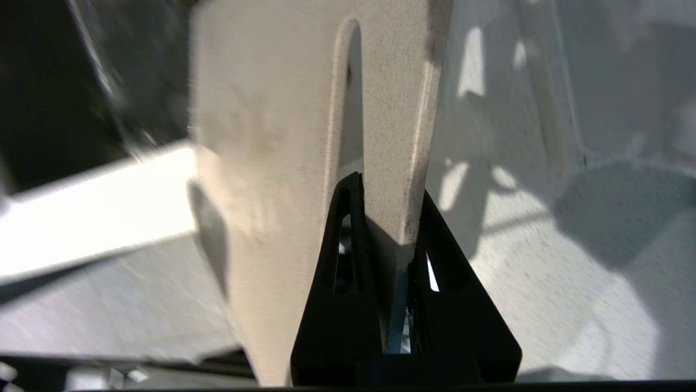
Of pixel (563, 292) and pixel (588, 15), which lies nearer to the camera?
A: pixel (563, 292)
B: pixel (588, 15)
B
How far back from the lens is pixel (616, 127)?
A: 0.556 meters
B: 0.313 meters
B
is pixel (613, 250) further away than 0.14 meters from cam
A: Yes
B: No
A
i need the depth for pixel (669, 25)
A: 0.460 meters
B: 0.774 meters
C: 1.302 meters
D: 0.274 meters
D
From the viewpoint of this shot, is pixel (560, 23) under 0.2 meters away?
A: Yes
B: No
B
